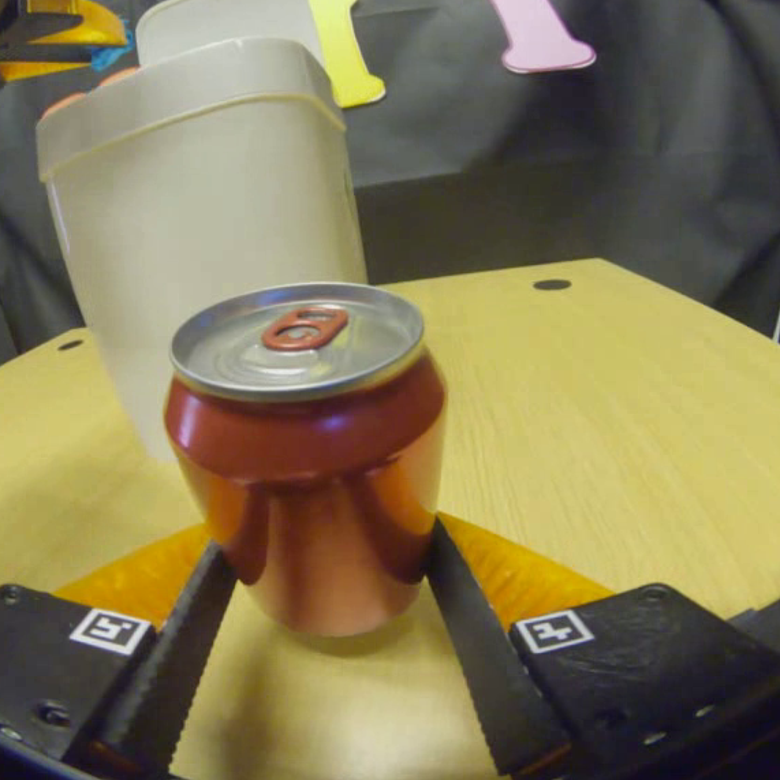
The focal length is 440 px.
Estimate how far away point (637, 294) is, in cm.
44.1
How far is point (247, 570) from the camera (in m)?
0.10
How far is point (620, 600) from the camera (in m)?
0.06
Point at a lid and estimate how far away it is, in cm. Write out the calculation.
Location: (298, 340)
Edges: (171, 356), (423, 328)
Size in the image = sqrt((423 - 171)**2 + (356 - 328)**2) = 254 px
Actual size ~ 5.3 cm
Distance = focal length * actual size / size in the image = 440 * 5.3 / 254 = 9.2 cm
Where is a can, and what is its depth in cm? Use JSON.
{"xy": [305, 406], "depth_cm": 7.7}
